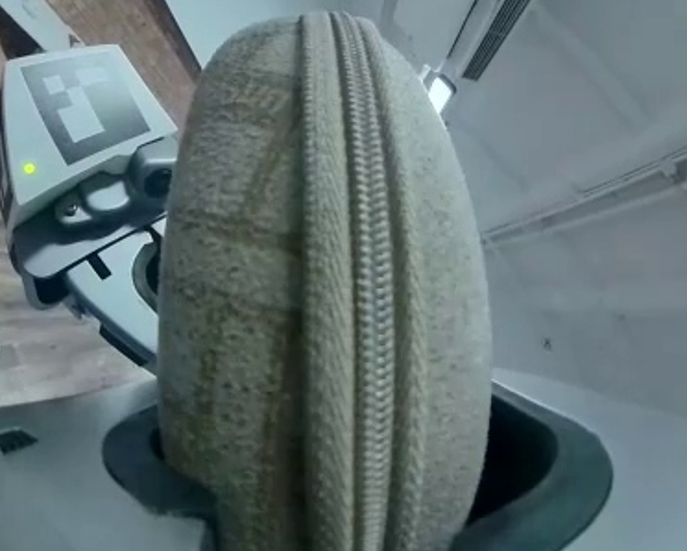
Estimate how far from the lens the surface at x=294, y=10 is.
about 1.97 metres
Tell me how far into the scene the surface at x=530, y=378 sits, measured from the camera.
about 4.14 metres
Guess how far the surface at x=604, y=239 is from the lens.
about 2.19 metres
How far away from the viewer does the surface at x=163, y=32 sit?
about 1.56 metres
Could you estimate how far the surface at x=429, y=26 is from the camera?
about 1.43 metres
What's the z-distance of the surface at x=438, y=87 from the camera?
about 1.90 metres
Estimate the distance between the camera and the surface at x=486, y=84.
about 2.06 metres
